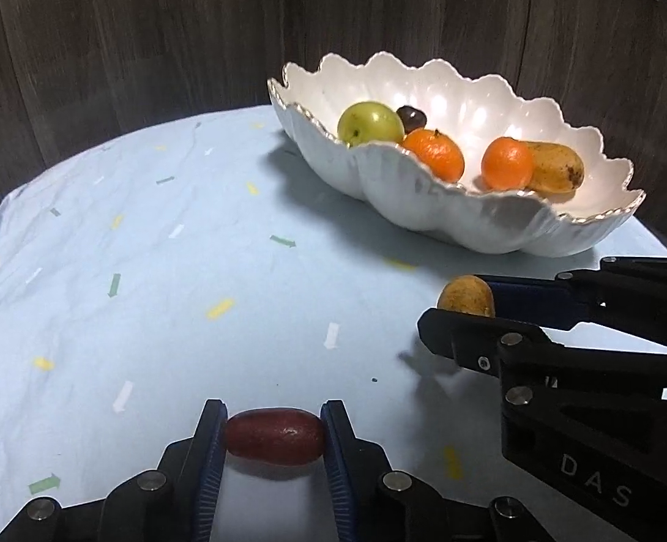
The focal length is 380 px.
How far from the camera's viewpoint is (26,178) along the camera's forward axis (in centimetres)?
30.0

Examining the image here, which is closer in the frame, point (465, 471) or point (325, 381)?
point (465, 471)

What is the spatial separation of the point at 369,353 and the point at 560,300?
8.6cm

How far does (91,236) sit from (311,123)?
15.5 centimetres

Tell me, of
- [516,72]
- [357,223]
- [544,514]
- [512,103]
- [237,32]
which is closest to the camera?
[544,514]

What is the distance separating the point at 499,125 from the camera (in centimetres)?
34.0

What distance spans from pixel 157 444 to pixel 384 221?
0.601 ft

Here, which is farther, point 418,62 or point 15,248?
point 418,62

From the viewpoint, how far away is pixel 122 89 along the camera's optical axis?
365mm

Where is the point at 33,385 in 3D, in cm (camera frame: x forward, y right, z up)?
(12.5, -13.6, -4.9)

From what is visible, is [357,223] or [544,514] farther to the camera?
[357,223]

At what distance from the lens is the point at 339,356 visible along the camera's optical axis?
16.2 cm

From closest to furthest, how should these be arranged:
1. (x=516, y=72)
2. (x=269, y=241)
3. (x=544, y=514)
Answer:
1. (x=544, y=514)
2. (x=269, y=241)
3. (x=516, y=72)

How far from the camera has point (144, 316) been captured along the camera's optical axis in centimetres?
16.4

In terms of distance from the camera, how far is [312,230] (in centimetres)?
22.5

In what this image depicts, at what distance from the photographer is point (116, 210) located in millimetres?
228

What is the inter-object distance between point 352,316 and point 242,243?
0.257ft

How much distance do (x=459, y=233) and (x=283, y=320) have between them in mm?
100

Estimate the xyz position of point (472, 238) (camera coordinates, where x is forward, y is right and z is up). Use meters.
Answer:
(0.184, 0.072, 0.018)

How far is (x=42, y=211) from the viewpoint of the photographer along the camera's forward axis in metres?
0.223

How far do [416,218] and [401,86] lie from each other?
0.228 m

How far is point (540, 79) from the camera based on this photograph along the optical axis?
40.1 cm

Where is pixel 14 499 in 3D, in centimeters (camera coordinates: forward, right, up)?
(8.6, -12.2, -8.8)
